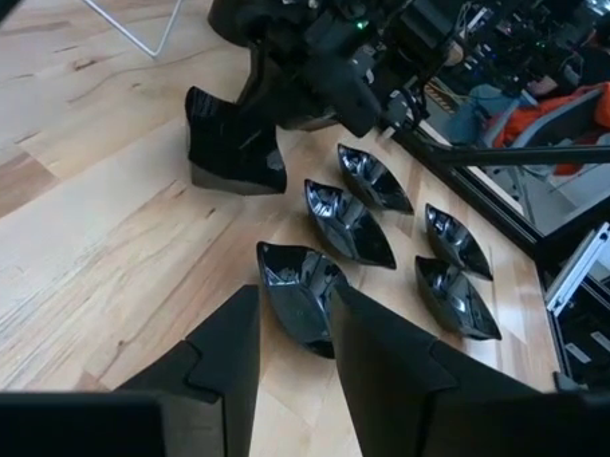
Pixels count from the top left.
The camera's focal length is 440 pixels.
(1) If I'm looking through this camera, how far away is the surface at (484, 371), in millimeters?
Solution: I'd say 67 mm.
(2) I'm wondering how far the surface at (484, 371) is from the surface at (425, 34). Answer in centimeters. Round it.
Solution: approx 58 cm
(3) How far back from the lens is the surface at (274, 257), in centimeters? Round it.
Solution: About 30 cm.
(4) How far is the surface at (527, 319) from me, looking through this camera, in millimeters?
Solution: Maybe 555 mm.
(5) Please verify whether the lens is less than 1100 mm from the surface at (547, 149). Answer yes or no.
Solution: Yes
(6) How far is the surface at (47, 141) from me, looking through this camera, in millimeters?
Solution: About 274 mm.
